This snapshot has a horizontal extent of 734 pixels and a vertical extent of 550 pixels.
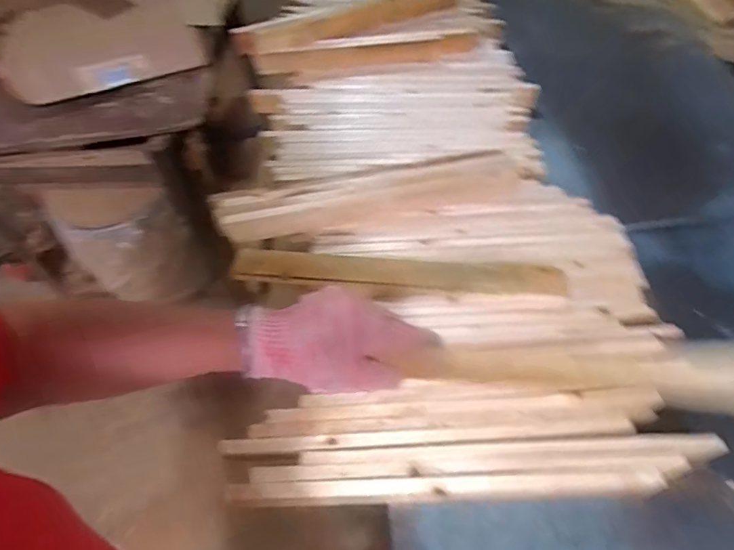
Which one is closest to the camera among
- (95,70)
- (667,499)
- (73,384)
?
(73,384)

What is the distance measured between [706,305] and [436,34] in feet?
2.635

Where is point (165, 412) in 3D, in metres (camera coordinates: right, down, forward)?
(-0.607, 0.415, 1.432)

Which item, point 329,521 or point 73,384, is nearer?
point 73,384

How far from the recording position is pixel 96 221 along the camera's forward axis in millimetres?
1277

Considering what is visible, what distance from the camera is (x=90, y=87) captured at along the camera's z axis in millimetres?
1071

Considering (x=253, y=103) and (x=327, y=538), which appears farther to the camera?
(x=327, y=538)

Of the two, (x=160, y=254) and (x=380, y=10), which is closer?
(x=380, y=10)

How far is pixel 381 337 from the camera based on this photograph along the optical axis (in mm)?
392

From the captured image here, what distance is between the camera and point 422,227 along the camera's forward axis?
2.482 ft

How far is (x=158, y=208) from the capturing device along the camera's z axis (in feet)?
3.960

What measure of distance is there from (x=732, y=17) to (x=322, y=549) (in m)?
1.793

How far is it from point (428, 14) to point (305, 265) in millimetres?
732

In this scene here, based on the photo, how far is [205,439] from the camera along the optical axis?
1.364 metres

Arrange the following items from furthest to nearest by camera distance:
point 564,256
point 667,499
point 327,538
point 327,538 > point 564,256 > point 667,499

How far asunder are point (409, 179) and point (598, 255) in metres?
0.328

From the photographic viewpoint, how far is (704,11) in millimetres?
1197

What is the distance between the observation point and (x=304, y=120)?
98.1 centimetres

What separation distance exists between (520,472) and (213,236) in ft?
3.268

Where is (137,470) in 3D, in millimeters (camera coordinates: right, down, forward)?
(-631, 539, 1312)

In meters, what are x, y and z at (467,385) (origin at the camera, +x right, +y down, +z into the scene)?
(0.133, 0.145, 0.595)

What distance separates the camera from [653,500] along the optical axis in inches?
20.96

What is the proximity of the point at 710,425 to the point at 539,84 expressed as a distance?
0.748 meters
